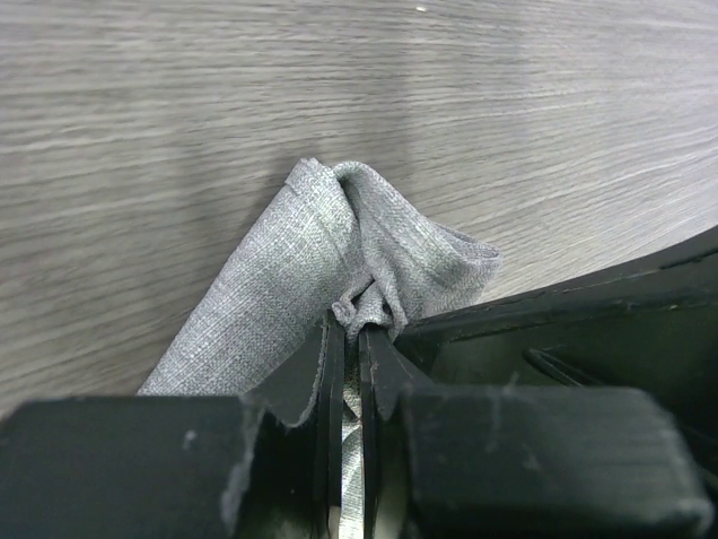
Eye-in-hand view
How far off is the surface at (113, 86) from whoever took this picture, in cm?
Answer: 11.4
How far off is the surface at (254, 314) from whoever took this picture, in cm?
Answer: 12.9
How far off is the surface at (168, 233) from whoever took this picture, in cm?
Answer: 12.7
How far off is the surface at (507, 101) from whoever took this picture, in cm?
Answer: 20.4
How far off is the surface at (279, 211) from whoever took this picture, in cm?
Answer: 13.4
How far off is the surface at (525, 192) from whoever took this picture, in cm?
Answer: 22.1
